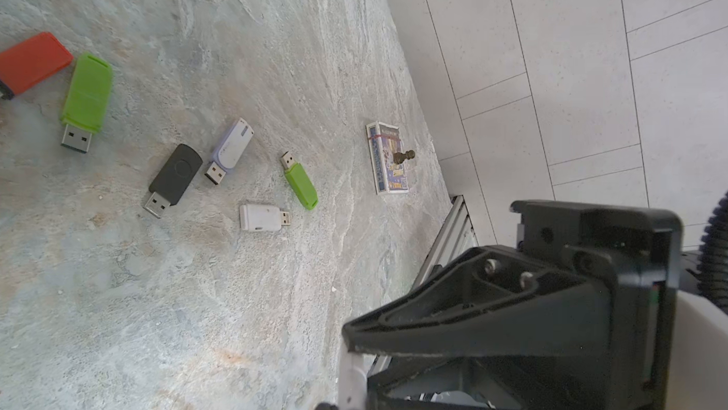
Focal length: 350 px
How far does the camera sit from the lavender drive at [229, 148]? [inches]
10.5
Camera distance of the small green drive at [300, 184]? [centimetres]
32.6
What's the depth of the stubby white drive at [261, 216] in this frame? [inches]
11.2
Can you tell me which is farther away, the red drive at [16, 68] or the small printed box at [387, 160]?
small printed box
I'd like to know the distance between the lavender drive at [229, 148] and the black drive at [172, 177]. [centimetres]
5.0
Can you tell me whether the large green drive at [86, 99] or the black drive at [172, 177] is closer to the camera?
large green drive
